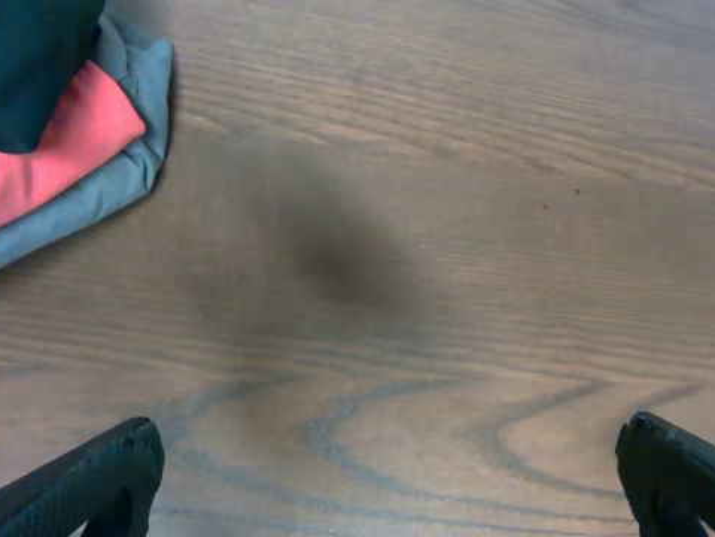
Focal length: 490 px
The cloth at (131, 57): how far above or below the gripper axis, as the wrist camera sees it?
up: 0.058 metres
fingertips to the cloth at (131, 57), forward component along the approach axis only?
0.281 metres
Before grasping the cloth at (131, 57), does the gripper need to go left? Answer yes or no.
yes
